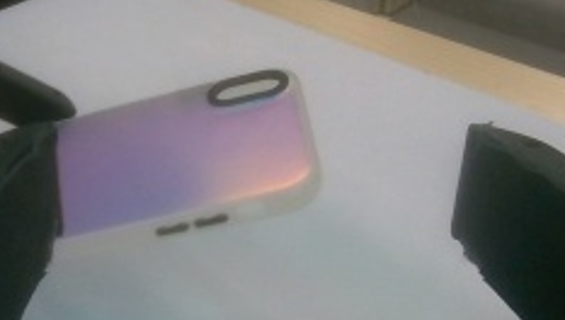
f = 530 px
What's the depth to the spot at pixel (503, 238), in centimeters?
9.4 cm
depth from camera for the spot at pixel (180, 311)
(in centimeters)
27.1 cm
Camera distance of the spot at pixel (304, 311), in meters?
0.275 m
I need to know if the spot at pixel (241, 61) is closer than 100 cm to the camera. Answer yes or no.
Yes
